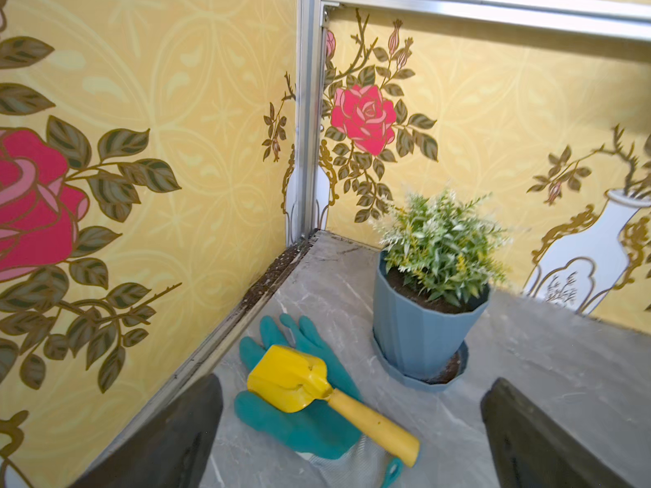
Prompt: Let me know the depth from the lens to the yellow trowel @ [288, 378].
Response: 31.1cm or so.

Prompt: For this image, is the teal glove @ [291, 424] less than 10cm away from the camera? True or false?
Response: false

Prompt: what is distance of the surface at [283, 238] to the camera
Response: Estimated at 57.0cm.

